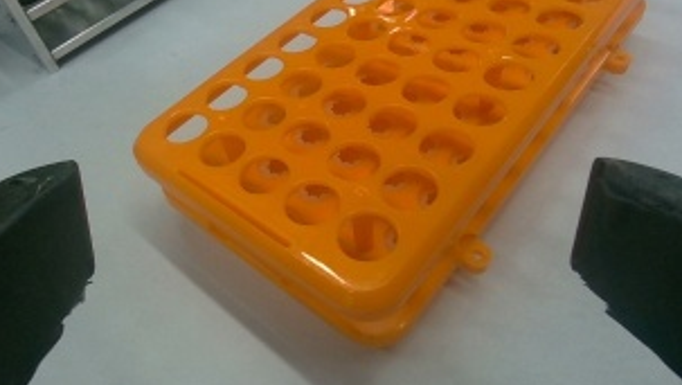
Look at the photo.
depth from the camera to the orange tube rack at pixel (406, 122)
The camera is separated from the orange tube rack at pixel (406, 122) by 186 mm.
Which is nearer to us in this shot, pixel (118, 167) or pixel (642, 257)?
Between pixel (118, 167) and pixel (642, 257), the one closer to the camera is pixel (642, 257).
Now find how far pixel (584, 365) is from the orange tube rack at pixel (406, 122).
The distance separating the orange tube rack at pixel (406, 122) and pixel (584, 365) is roughly 102 mm.
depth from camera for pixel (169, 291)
From where the picture was taken, pixel (169, 291) is about 200 mm away.
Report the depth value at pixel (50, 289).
Along the camera's viewing axis, pixel (50, 289) is 73 mm out.
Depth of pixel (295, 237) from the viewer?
In camera coordinates, pixel (295, 237) has a depth of 152 mm.
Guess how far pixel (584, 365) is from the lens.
Pixel (584, 365) appears at a camera distance of 172 mm.
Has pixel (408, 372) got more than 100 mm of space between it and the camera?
yes
